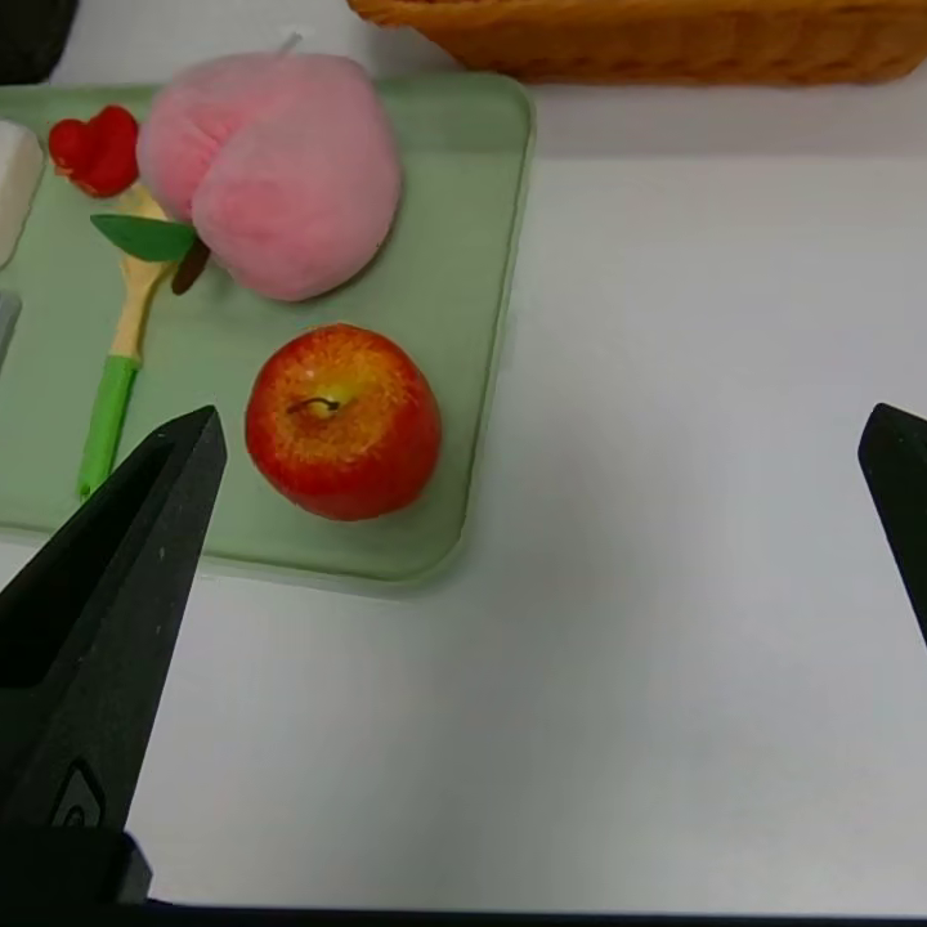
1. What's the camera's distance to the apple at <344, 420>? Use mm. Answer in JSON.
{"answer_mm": 318}
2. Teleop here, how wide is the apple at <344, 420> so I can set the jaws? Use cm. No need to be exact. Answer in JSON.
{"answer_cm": 8}
